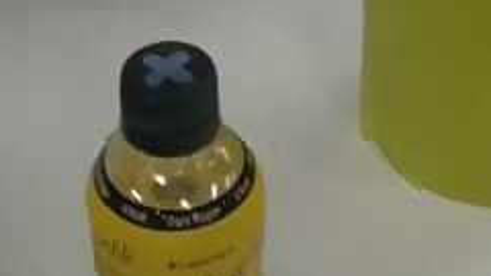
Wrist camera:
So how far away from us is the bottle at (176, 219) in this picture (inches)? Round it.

10 in.

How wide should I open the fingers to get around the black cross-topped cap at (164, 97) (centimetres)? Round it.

3 cm.

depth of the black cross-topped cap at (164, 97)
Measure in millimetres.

237 mm.

